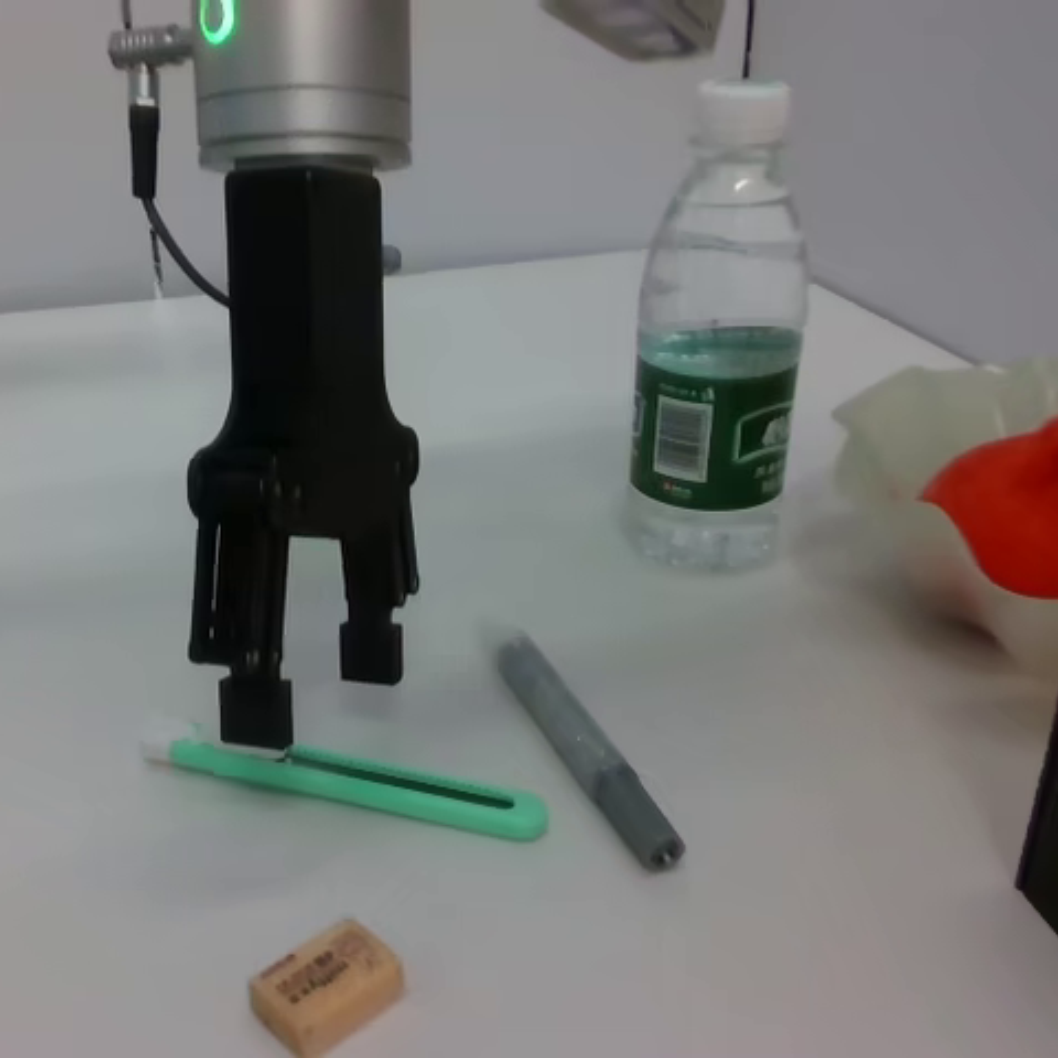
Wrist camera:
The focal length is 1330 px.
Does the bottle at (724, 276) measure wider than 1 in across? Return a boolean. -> true
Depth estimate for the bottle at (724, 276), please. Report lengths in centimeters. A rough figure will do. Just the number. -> 48
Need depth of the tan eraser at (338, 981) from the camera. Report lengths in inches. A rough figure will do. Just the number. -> 13
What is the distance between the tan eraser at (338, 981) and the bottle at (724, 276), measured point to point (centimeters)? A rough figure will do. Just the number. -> 29
